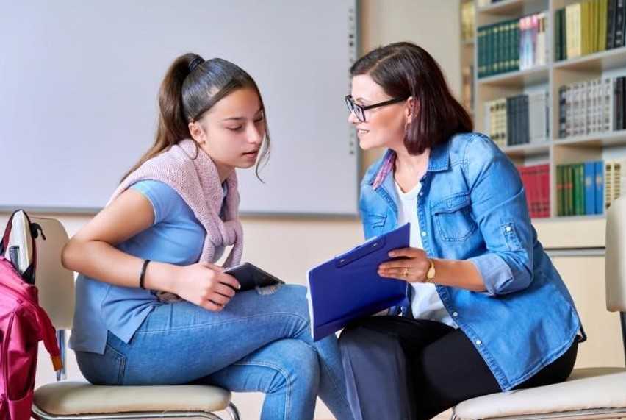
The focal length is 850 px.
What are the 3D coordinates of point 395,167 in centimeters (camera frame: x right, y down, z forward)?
(18, -9, 188)

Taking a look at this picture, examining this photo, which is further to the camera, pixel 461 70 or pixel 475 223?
pixel 461 70

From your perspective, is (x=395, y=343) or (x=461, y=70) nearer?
(x=395, y=343)

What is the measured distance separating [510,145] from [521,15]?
613mm

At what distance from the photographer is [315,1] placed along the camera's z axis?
322cm

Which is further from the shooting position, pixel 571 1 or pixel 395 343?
pixel 571 1

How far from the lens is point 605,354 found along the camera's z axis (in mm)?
2920

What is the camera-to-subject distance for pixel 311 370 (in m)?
1.62

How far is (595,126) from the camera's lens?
3281 millimetres

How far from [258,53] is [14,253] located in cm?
173

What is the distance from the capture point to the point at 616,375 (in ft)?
5.55

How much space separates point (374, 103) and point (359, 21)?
64.0 inches

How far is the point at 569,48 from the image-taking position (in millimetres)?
3352

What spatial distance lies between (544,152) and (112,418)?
8.49ft

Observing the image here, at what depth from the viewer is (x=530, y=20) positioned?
351cm

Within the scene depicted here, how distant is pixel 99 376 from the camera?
5.45 feet

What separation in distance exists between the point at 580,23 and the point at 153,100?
5.45 ft

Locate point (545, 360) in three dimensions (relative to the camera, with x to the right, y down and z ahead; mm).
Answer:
(436, 281, 1603)

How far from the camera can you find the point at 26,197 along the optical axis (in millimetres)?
2699

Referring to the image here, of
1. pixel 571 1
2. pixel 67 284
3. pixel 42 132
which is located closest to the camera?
pixel 67 284

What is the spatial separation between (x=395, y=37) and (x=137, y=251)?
2.07 meters

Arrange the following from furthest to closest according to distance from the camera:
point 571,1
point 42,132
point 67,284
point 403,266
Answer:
point 571,1, point 42,132, point 67,284, point 403,266

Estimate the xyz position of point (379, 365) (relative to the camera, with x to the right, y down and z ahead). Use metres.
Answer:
(0.12, 0.28, 1.57)
